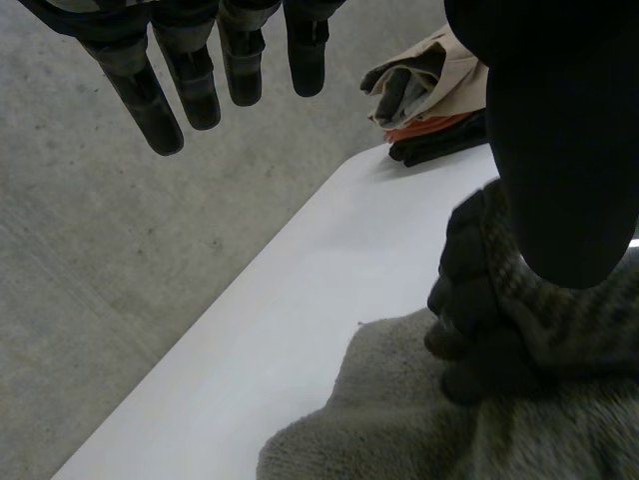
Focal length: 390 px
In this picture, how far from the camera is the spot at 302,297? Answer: The camera is 52.1cm from the spot at 302,297.
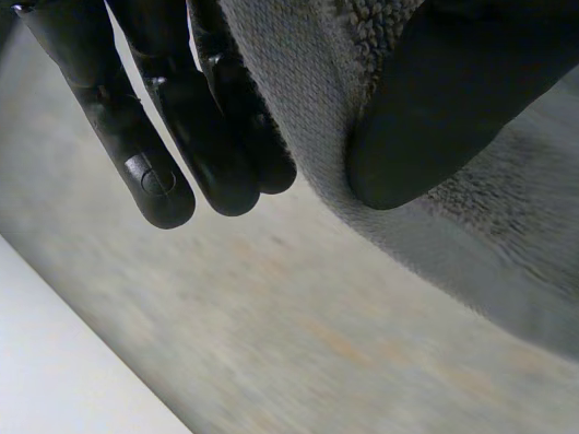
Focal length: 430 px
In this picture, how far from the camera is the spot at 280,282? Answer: The camera is 59.7cm from the spot at 280,282.
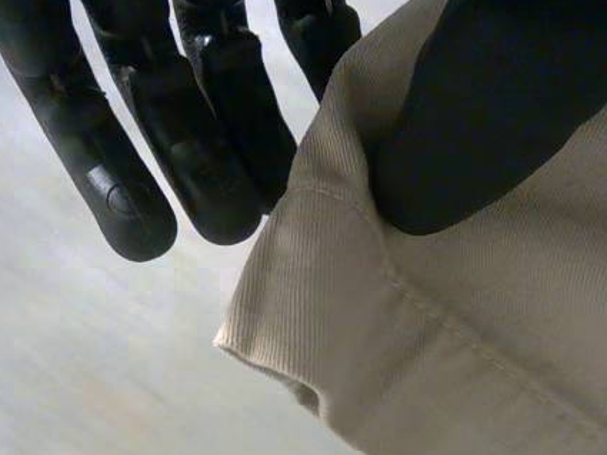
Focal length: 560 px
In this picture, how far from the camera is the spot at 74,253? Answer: The camera is 66.4cm from the spot at 74,253.
